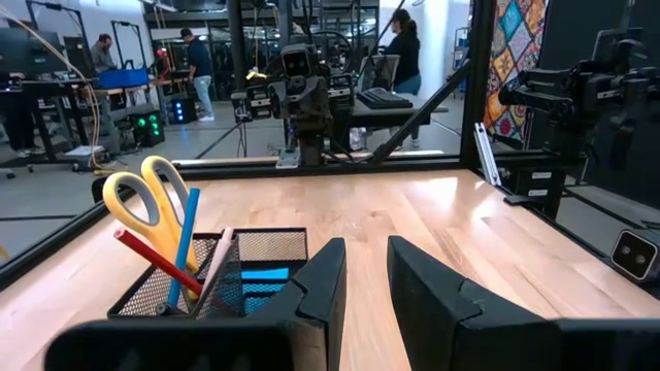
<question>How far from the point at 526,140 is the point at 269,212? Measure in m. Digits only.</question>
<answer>3.77</answer>
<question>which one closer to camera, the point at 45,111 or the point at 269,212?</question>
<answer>point at 269,212</answer>
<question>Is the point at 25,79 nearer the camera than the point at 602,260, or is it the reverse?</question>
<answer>point at 602,260</answer>
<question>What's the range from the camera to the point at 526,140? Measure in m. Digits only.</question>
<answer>3.58</answer>
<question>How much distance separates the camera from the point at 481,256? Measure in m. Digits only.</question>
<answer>0.43</answer>
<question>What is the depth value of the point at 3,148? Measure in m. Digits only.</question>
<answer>3.89</answer>
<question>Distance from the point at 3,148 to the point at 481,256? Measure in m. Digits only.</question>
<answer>5.37</answer>
